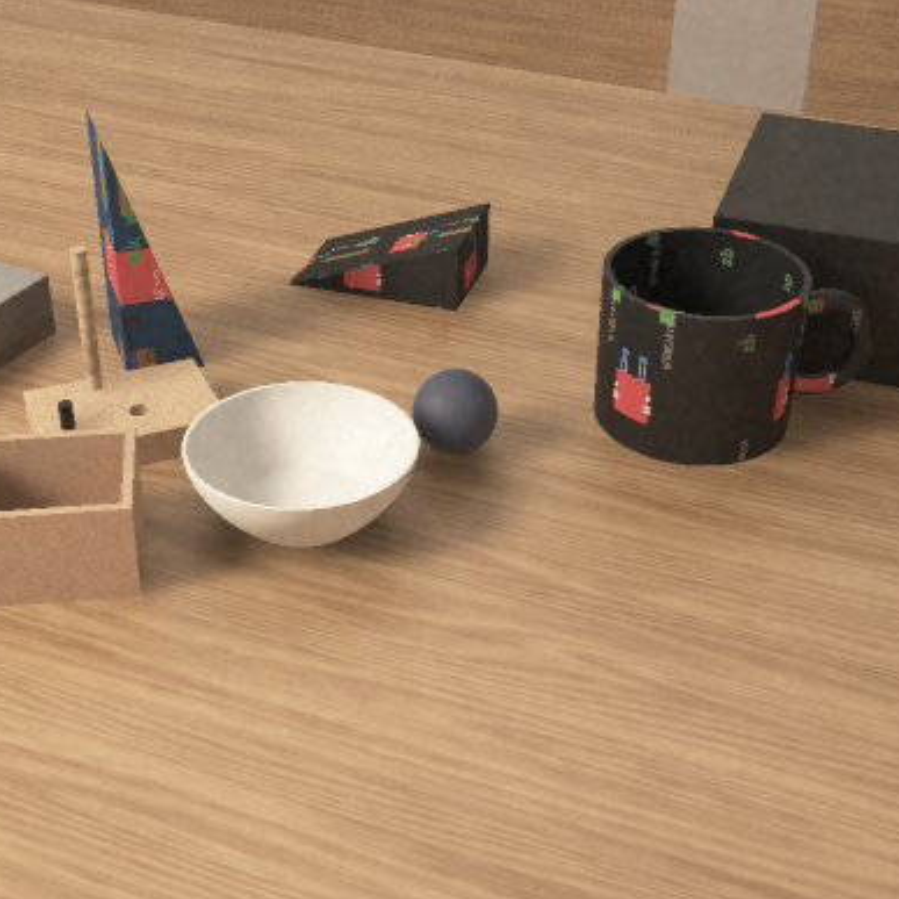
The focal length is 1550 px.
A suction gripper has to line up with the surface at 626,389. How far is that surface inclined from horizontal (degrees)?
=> 89 degrees.
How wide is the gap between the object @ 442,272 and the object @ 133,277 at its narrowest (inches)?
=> 2.5 inches.
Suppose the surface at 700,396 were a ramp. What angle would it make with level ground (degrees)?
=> 89 degrees.
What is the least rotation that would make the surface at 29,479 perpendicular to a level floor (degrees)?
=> 0 degrees.
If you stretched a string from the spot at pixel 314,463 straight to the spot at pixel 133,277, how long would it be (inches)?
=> 4.9 inches.
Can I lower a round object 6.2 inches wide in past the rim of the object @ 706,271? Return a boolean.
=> False
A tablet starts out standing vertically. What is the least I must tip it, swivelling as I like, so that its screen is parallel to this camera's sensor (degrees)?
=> 33 degrees.
